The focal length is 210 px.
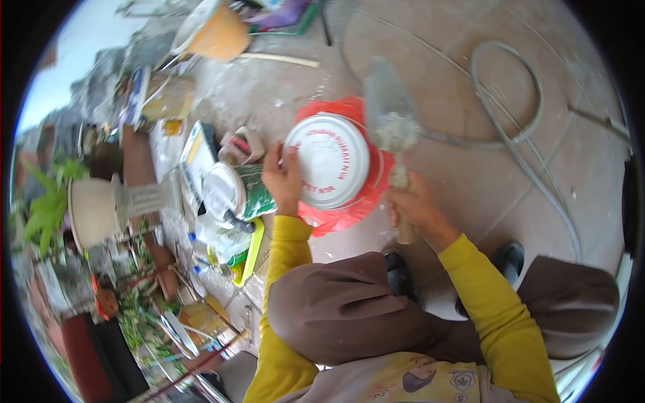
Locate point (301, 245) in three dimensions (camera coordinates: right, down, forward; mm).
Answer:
(-41, 71, 390)

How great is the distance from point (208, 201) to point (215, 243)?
0.129 metres

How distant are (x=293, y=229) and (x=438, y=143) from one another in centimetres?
39.2

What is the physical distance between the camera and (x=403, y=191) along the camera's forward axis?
0.299 m

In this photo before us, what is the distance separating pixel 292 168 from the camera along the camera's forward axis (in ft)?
1.255

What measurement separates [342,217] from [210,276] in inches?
40.88

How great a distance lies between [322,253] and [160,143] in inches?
55.84

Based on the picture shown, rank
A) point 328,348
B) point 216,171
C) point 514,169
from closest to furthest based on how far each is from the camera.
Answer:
point 328,348
point 514,169
point 216,171

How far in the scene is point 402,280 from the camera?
1.560 feet

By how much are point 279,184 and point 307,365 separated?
0.313 meters

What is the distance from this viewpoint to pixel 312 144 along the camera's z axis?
14.91 inches

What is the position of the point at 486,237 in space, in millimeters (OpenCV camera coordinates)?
(428, 77, 412)

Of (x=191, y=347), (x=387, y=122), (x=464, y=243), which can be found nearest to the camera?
(x=464, y=243)

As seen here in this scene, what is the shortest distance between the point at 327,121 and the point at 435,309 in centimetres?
58.1

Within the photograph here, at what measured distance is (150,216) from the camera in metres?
1.227

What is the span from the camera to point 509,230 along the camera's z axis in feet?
1.227

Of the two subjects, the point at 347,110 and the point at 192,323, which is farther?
the point at 192,323

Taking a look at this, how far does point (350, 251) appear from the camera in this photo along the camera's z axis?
643 millimetres

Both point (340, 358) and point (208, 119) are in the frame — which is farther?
point (208, 119)

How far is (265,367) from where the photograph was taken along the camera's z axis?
223mm

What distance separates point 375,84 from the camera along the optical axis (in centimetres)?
28.7

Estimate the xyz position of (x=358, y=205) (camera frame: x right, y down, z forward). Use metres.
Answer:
(0.074, -0.007, 0.428)
